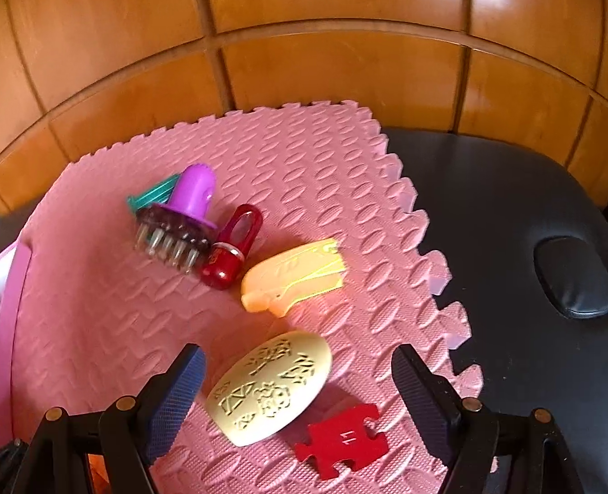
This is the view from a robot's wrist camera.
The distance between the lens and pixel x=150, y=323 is 179 millimetres.
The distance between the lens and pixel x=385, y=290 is 184 millimetres.
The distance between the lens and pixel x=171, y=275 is 206 millimetres.
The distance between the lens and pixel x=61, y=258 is 234 millimetres.
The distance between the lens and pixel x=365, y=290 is 185 millimetres.
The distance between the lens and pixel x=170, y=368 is 87 millimetres.
